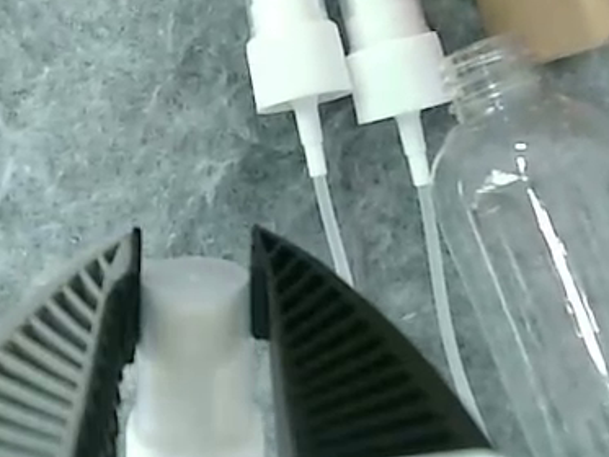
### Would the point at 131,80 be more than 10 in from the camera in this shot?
no

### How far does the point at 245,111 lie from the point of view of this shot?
approx. 6.8 in

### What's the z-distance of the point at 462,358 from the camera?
approx. 7.1 in

